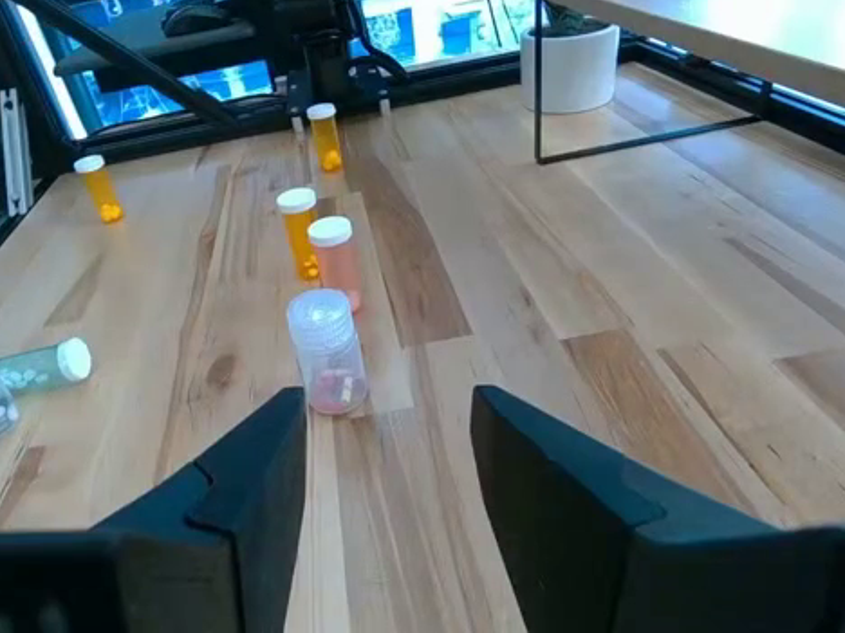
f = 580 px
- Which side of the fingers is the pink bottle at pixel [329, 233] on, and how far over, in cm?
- Something like 2.0 cm to the left.
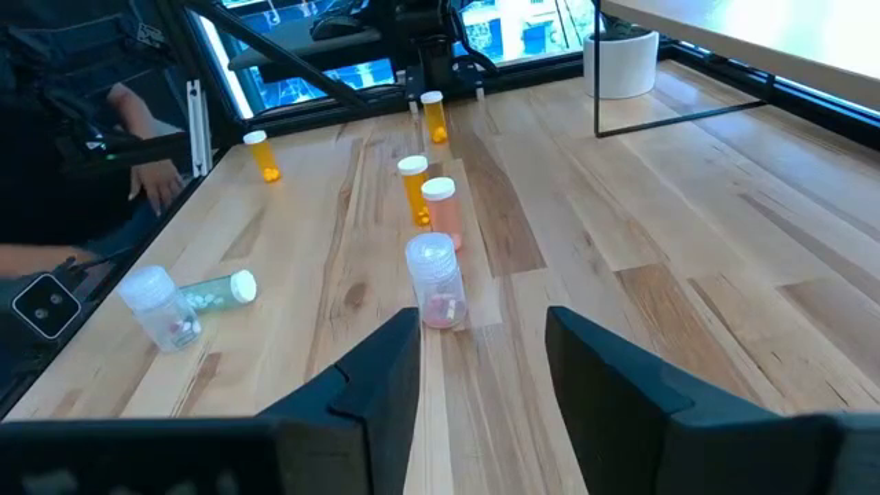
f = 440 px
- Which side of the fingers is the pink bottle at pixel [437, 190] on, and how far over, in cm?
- Something like 2.0 cm to the left.
